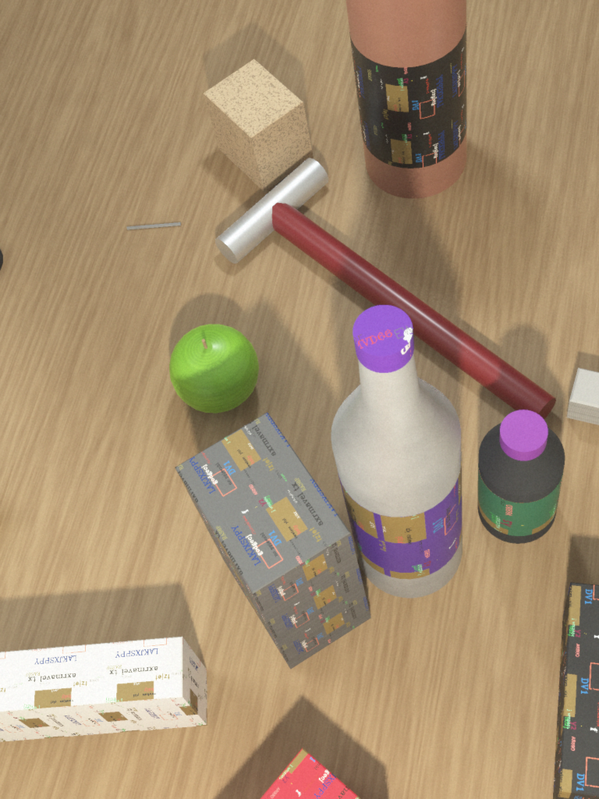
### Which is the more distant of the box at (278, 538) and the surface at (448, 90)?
surface at (448, 90)

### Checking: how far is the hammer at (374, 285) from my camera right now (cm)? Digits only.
92.3

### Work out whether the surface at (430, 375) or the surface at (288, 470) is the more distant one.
surface at (430, 375)

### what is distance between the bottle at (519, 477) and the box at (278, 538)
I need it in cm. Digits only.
17.2

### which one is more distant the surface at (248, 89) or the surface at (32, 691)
surface at (248, 89)

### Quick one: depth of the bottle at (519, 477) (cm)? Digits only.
75.0

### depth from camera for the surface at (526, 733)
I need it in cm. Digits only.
76.9

